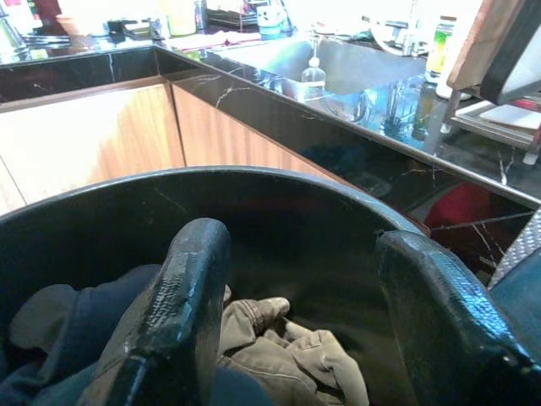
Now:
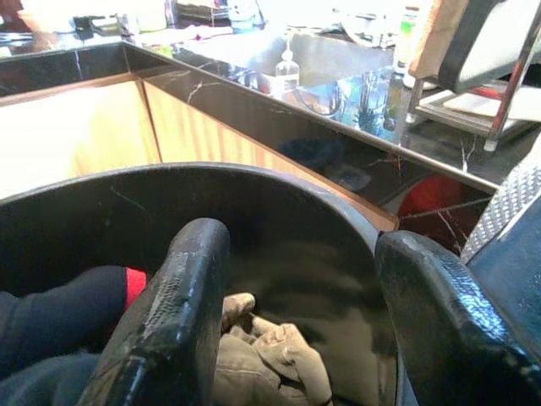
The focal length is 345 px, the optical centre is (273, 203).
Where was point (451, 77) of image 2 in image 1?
[495, 89]
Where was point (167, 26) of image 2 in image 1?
[197, 31]
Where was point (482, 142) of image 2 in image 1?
[521, 155]
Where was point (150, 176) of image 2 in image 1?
[194, 178]
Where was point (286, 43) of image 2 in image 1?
[313, 50]
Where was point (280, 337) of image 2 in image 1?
[315, 343]
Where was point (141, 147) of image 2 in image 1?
[167, 148]
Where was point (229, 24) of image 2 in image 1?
[257, 30]
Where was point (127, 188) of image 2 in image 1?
[171, 189]
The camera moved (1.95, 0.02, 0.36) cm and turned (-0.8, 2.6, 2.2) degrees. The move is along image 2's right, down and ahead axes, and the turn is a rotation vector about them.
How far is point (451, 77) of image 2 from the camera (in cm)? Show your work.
Match in image 1: (495, 89)
Lens distortion: small
Without the rotation = (495, 89) rotated by (0.8, -2.6, -2.2) degrees = (470, 79)
Shift in x = 470 - 451 = 19 px
Pixels from centre = 470 - 273 = 197 px
Depth = (focal length * move right - pixels from centre * move ahead) / shift = (345 * 1.95 - 197 * 0.36) / 19 = (672.75 - 70.92) / 19 = 601.83 / 19 = 31.7 cm
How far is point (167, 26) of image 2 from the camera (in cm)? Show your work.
Match in image 1: (197, 31)
Lens distortion: small
Without the rotation = (197, 31) rotated by (0.8, -2.6, -2.2) degrees = (173, 26)
Shift in x = 173 - 167 = 6 px, too small to triangulate
Estimated depth ≈ 127.2 cm
